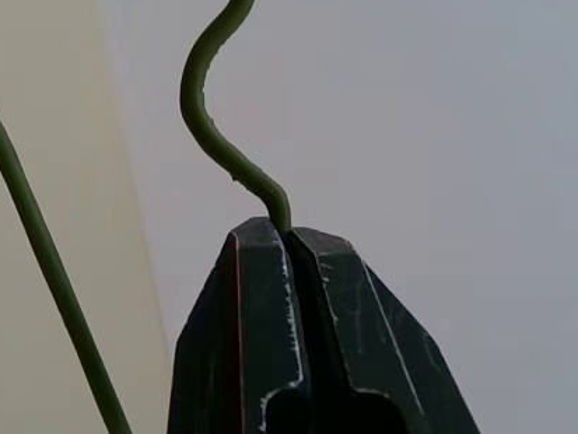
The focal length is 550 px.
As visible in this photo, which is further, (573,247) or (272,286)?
(573,247)

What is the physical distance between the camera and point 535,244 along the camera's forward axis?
66.0cm

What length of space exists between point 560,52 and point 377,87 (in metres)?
0.203

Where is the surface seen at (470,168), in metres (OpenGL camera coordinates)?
(0.210, 0.057, -0.659)

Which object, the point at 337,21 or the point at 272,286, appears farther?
the point at 337,21

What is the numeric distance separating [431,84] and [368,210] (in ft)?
0.539

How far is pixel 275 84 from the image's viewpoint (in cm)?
67.2

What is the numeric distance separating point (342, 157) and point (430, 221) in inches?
5.15

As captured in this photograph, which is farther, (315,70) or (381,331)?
(315,70)

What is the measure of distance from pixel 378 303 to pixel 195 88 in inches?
1.89

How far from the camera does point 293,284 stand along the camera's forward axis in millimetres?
72

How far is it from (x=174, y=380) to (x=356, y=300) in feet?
0.080

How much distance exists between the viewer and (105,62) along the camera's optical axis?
67.1cm

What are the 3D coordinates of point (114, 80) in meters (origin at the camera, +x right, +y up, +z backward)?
(-0.220, 0.173, -0.678)

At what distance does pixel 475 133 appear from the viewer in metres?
0.654

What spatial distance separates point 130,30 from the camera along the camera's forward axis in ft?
2.193

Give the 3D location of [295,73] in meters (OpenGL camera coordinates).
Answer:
(0.008, 0.174, -0.670)

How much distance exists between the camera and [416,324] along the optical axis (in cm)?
7.0

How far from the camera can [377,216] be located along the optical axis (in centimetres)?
68.3

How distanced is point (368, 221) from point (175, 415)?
0.634m

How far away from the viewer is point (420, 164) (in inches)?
26.40
